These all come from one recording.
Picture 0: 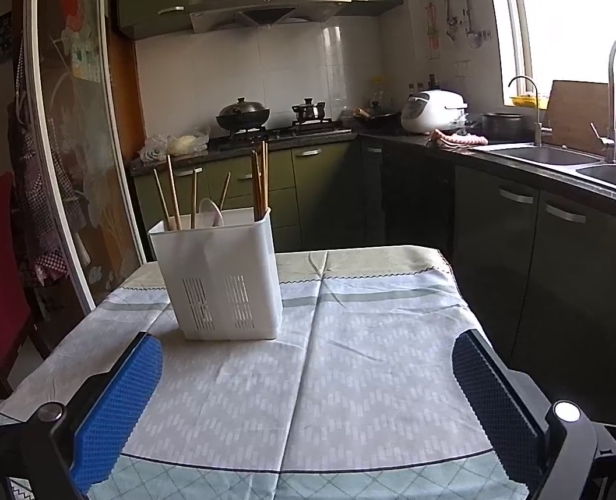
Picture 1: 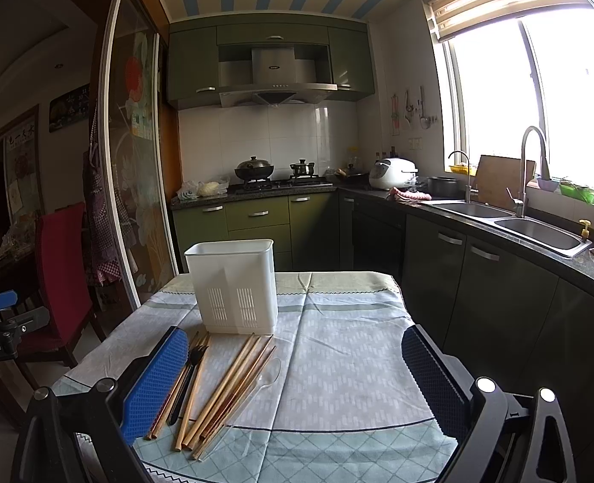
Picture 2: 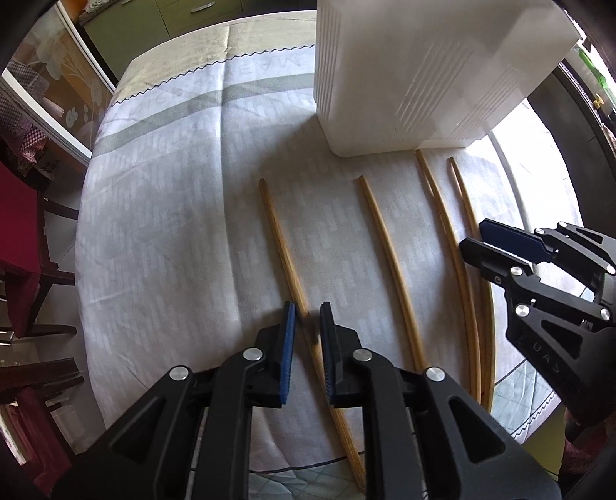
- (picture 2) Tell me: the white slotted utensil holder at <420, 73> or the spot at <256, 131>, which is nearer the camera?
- the white slotted utensil holder at <420, 73>
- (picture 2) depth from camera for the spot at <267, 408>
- 11.8 cm
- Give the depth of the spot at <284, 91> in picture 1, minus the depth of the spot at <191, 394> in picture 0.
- 150.9 cm
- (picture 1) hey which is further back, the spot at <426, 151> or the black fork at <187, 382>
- the spot at <426, 151>
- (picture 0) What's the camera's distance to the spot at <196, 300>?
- 42.7 cm
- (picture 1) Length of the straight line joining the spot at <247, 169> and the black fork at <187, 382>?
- 184.6 cm
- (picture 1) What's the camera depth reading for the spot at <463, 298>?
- 83.7 cm
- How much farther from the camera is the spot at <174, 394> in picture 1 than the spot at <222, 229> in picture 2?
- 15.9 cm
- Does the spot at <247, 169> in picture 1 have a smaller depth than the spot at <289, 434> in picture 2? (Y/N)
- N
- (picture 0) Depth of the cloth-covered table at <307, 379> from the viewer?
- 37.3 cm
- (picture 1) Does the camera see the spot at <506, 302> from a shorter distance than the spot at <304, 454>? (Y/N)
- N
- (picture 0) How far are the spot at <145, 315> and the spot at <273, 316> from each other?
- 23.8 cm
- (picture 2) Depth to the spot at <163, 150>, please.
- 14.7 cm
